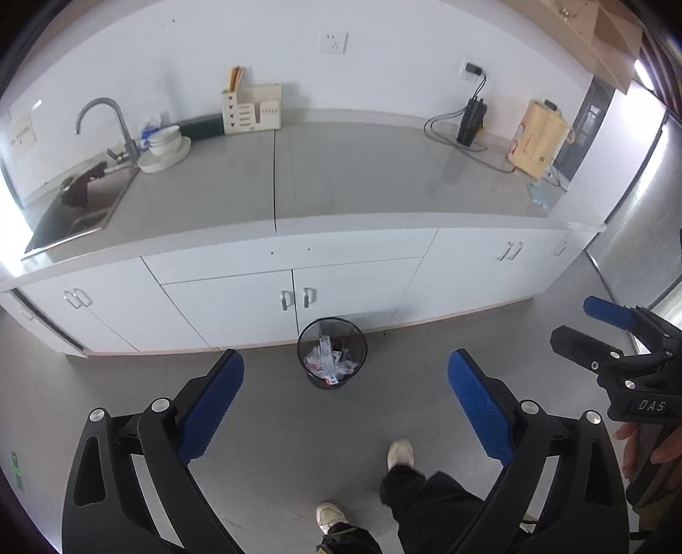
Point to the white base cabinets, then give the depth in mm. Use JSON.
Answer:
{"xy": [239, 306], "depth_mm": 790}

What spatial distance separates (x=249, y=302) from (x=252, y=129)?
599 millimetres

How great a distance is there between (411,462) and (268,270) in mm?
882

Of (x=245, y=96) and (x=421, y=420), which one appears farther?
(x=421, y=420)

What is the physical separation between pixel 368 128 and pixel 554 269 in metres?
1.257

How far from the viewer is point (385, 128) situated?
886 mm

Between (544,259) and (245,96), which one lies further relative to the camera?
(544,259)

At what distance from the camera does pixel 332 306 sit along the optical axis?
3.003ft

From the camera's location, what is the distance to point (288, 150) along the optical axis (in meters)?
0.698

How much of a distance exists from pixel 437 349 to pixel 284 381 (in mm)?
741

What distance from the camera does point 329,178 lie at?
2.043ft

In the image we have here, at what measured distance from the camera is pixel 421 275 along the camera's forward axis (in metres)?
0.866

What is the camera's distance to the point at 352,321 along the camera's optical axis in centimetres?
106.4

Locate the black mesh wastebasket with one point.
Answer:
(332, 353)

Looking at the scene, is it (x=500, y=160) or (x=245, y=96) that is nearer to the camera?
(x=245, y=96)

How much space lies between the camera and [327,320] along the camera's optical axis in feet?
3.244

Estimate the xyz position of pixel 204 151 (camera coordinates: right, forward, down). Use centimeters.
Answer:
(-45.4, 67.9, -42.2)

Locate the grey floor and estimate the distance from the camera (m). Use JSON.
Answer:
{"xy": [264, 408], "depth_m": 0.969}

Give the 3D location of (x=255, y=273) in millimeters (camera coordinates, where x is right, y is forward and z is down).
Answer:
(-240, 672, -21)

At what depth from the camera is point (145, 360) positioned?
983 mm
